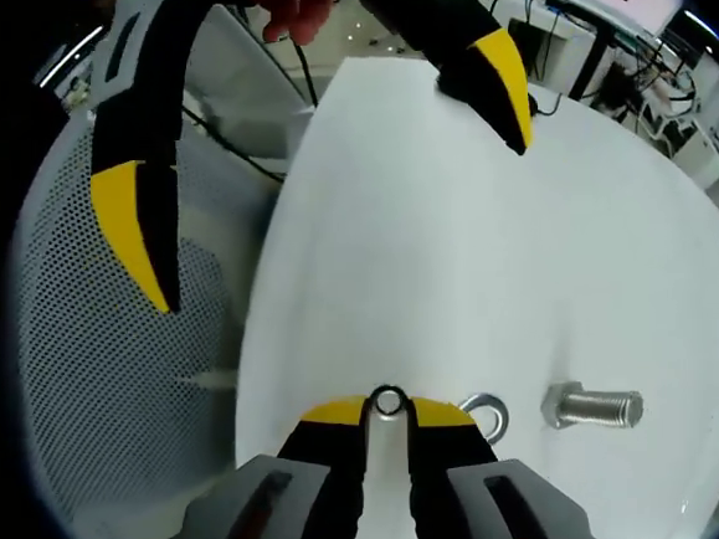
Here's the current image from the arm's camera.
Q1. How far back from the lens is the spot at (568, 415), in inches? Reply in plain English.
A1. The distance between the lens and the spot at (568, 415) is 3.9 inches.

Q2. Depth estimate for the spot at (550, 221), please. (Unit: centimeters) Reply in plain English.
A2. The spot at (550, 221) sits 16.3 centimeters from the camera.

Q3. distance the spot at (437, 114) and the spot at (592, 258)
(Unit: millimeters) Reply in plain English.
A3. In the real scene, the spot at (437, 114) and the spot at (592, 258) are separated by 188 millimeters, point to point.

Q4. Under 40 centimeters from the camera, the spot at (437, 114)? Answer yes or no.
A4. Yes

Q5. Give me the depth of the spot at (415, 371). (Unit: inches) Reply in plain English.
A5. Relative to the camera, the spot at (415, 371) sits at a depth of 5.4 inches.

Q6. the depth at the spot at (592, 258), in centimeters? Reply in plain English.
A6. The range from the camera to the spot at (592, 258) is 14.8 centimeters.

